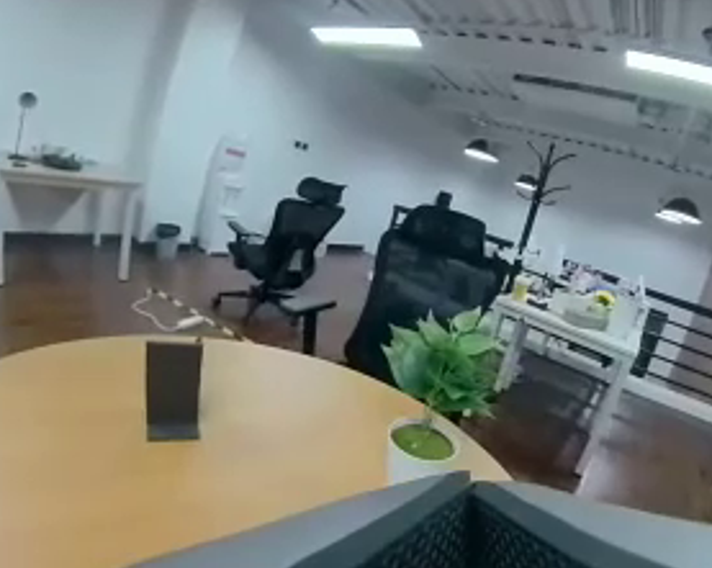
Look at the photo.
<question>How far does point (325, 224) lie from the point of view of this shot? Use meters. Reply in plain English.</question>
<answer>Maybe 2.71 m.</answer>
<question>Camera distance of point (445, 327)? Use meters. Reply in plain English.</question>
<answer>I'd say 1.40 m.</answer>
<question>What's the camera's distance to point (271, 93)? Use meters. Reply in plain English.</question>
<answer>It's about 4.41 m away.</answer>
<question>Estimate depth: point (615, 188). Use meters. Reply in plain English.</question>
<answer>Its depth is about 4.30 m.</answer>
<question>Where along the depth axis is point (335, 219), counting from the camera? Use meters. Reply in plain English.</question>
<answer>Looks like 2.74 m.</answer>
